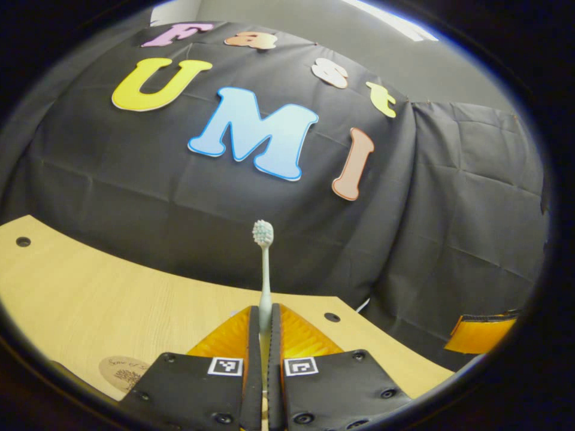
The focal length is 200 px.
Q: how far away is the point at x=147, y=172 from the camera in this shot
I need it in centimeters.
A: 49.5 centimeters, roughly.
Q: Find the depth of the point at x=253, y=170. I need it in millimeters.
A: About 641 millimeters.
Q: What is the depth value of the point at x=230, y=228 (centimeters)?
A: Roughly 63.0 centimeters from the viewpoint.
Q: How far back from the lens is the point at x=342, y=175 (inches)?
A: Close to 30.7 inches.
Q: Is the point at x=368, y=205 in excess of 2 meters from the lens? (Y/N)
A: N
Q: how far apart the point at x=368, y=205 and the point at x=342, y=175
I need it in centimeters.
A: Around 21.8 centimeters, point to point.
